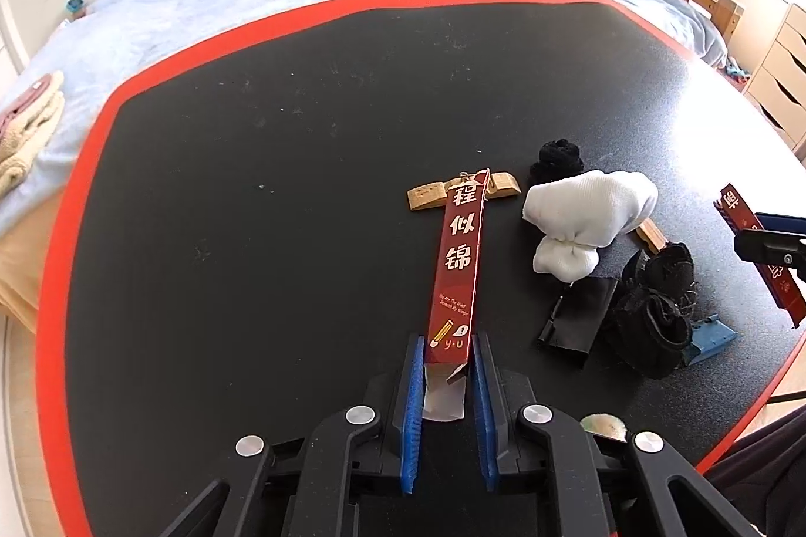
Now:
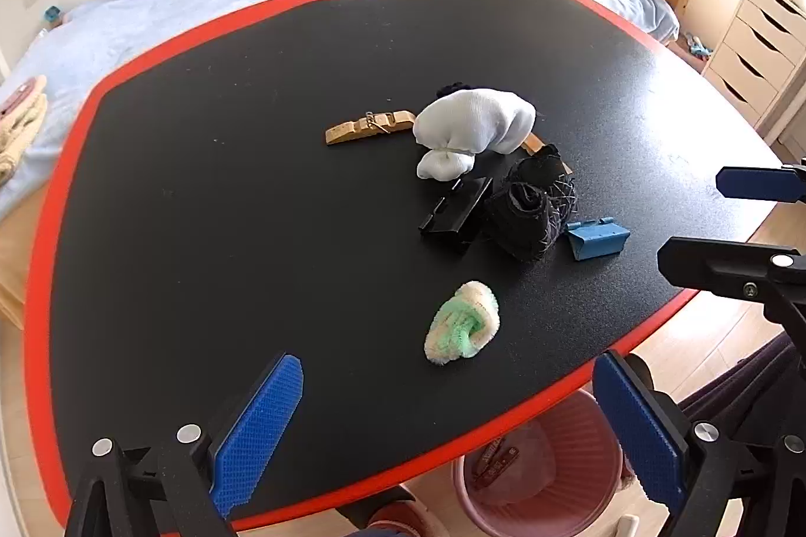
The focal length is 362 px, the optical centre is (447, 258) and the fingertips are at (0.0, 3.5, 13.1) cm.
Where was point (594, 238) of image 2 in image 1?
[709, 347]
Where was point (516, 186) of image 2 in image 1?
[653, 301]
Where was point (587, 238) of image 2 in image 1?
[703, 347]
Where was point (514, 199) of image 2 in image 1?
[651, 316]
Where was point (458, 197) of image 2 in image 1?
[573, 295]
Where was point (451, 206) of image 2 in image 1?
[568, 308]
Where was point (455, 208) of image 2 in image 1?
[572, 309]
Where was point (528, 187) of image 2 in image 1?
[663, 302]
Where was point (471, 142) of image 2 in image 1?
[603, 238]
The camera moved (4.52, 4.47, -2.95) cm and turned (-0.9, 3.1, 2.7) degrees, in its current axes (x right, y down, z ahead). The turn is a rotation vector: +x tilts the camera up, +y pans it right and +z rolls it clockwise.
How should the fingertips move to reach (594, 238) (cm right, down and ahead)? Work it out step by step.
Same point in image 1: (709, 347)
Lens distortion: too large to triangulate
Depth by eye ≈ 17.4 cm
Right of the camera ≈ 7.5 cm
Down from the camera ≈ -1.0 cm
Offset = (right, down, depth) - fingertips = (7.5, -1.0, 17.4) - (0.0, 3.5, 13.1) = (7.5, -4.5, 4.3) cm
Is that point where the fingertips would close? no
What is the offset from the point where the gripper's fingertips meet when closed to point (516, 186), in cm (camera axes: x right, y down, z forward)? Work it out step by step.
Same point in image 1: (653, 301)
Lens distortion: too large to triangulate
Depth by eye ≈ 16.3 cm
Right of the camera = (x - centre x) · depth / focal length = (516 - 447) · 16.3 / 362 = 3.1 cm
Down from the camera = (y - centre y) · depth / focal length = (186 - 258) · 16.3 / 362 = -3.2 cm
Offset = (right, down, depth) - fingertips = (3.1, -3.2, 16.3) - (0.0, 3.5, 13.1) = (3.1, -6.7, 3.2) cm
Is that point where the fingertips would close? no
